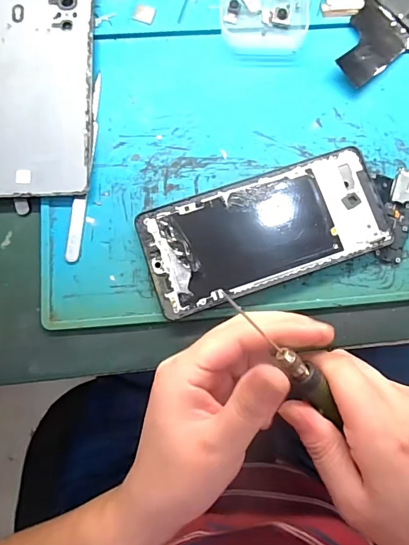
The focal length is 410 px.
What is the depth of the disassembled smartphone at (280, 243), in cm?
28.0
